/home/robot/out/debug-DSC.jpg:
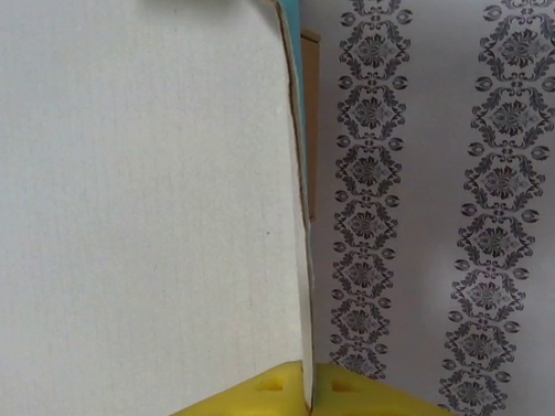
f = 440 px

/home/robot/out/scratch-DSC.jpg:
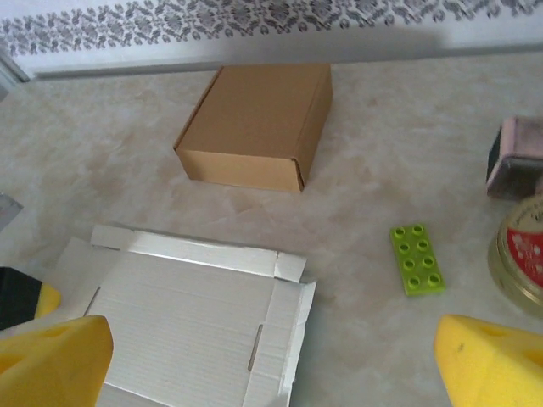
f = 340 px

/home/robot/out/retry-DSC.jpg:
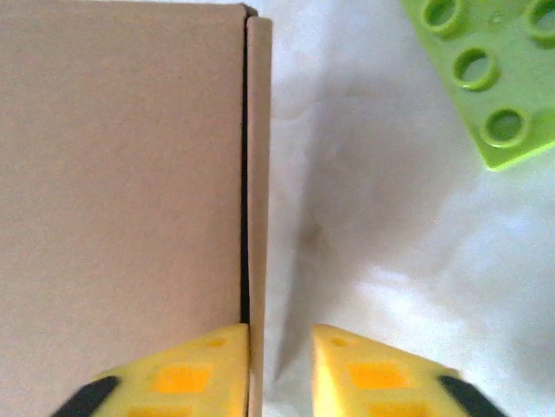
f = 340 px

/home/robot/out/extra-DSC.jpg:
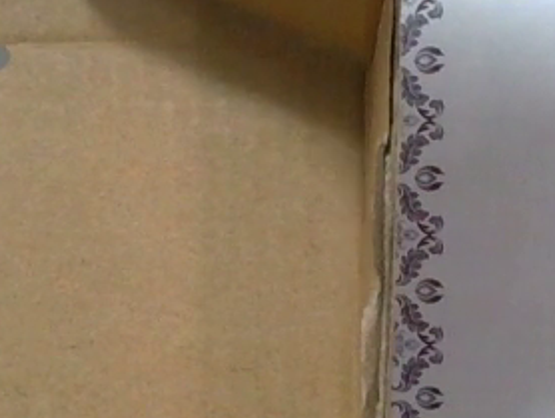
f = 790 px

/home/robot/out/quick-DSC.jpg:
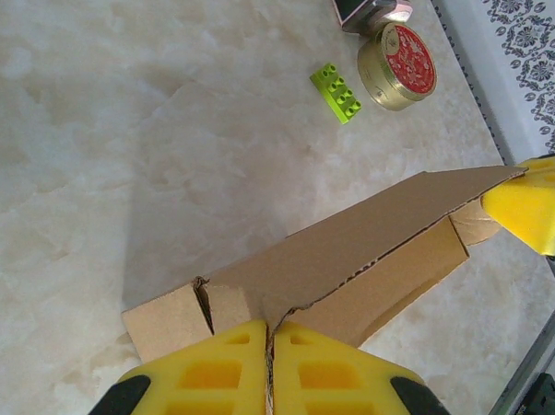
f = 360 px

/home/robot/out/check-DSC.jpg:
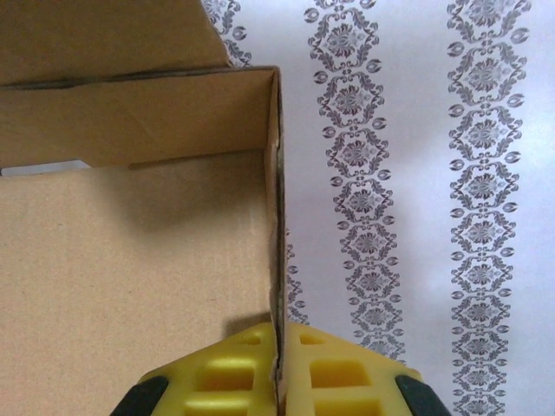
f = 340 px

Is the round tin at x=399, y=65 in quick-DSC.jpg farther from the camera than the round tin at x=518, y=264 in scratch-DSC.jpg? Yes
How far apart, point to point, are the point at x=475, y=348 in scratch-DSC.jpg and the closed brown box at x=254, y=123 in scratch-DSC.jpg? 333 mm
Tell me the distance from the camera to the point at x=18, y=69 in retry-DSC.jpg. 71 mm
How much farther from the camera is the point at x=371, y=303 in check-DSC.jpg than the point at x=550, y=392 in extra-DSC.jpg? 78 mm
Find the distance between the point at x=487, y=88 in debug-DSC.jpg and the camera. 390 mm
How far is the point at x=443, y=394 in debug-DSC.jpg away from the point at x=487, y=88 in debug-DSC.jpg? 334 mm
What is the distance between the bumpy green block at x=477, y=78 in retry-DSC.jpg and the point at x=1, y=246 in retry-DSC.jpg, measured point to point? 122 mm
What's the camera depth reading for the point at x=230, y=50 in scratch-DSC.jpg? 543 mm
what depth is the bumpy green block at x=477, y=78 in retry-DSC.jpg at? 80 mm
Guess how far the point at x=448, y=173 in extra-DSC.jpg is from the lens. 406 mm
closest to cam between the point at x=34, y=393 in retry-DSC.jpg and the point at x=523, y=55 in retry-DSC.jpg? The point at x=523, y=55 in retry-DSC.jpg
